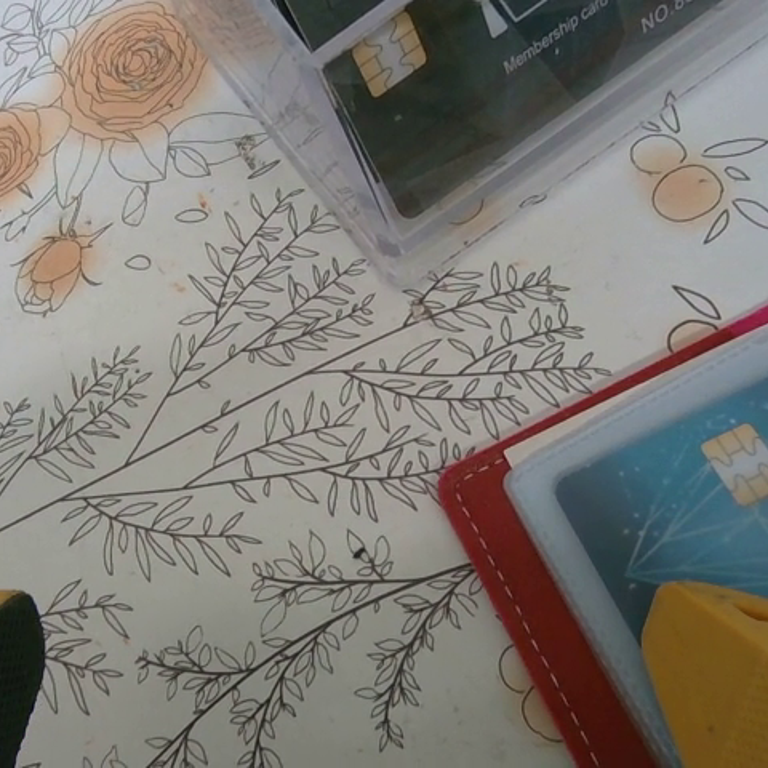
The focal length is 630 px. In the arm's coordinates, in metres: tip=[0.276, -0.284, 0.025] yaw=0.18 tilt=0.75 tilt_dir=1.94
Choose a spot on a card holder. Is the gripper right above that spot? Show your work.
Card holder: at (528, 578)
Going straight down, the gripper lands at: (362, 611)
Offset right in the picture ≈ 0.028 m
Offset up in the picture ≈ 0.005 m
Picture right, in the arm's axes = (cos(yaw), sin(yaw)) = (cos(0.18), sin(0.18)) = (0.984, 0.179)
Picture up, in the arm's axes = (-sin(yaw), cos(yaw)) = (-0.179, 0.984)
Move = offset right · picture right + offset up · picture up = 0.028 · (0.984, 0.179) + 0.005 · (-0.179, 0.984) = (0.027, 0.010) m
Goal = tip + move = (0.276, -0.284) + (0.027, 0.010) = (0.303, -0.274) m
Length of the move = √(0.027² + 0.010²) = 0.029 m
Lined up (within 0.02 m)? 0.029 ≥ 0.02, so no
